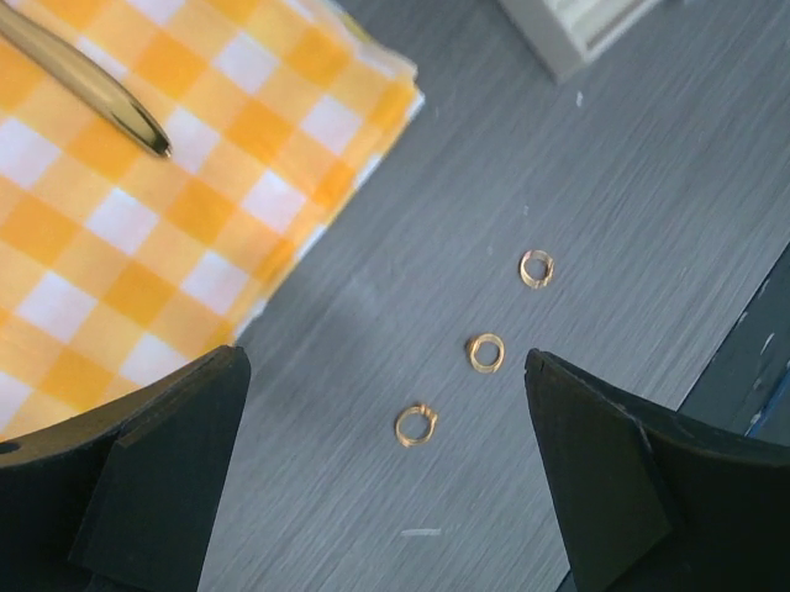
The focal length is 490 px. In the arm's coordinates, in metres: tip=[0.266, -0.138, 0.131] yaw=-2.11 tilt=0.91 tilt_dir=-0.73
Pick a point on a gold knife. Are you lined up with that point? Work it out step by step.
Gold knife: pixel (45, 48)
Where the gripper would land if it went straight down: (337, 334)
Offset right in the picture: about -0.137 m
Offset up in the picture: about 0.135 m
Picture right, in the arm's axes = (cos(yaw), sin(yaw)) = (cos(-2.11), sin(-2.11)) = (-0.513, -0.858)
Picture up, in the arm's axes = (-sin(yaw), cos(yaw)) = (0.858, -0.513)
Move = offset right * picture right + offset up * picture up = -0.137 * (-0.513, -0.858) + 0.135 * (0.858, -0.513) = (0.186, 0.048) m
New position = tip + move = (0.266, -0.138) + (0.186, 0.048) = (0.452, -0.090) m
Distance to move = sqrt(0.186^2 + 0.048^2) = 0.192 m
Lined up (within 0.02 m)? 0.192 >= 0.02, so no
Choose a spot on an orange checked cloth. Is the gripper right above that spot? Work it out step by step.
Orange checked cloth: pixel (141, 259)
Where the gripper would land if it went straight down: (337, 334)
Offset right in the picture: about -0.097 m
Offset up in the picture: about 0.039 m
Picture right, in the arm's axes = (cos(yaw), sin(yaw)) = (cos(-2.11), sin(-2.11)) = (-0.513, -0.858)
Picture up, in the arm's axes = (-sin(yaw), cos(yaw)) = (0.858, -0.513)
Move = offset right * picture right + offset up * picture up = -0.097 * (-0.513, -0.858) + 0.039 * (0.858, -0.513) = (0.083, 0.063) m
New position = tip + move = (0.266, -0.138) + (0.083, 0.063) = (0.349, -0.075) m
Distance to move = sqrt(0.083^2 + 0.063^2) = 0.104 m
Lined up (within 0.02 m)? 0.104 >= 0.02, so no
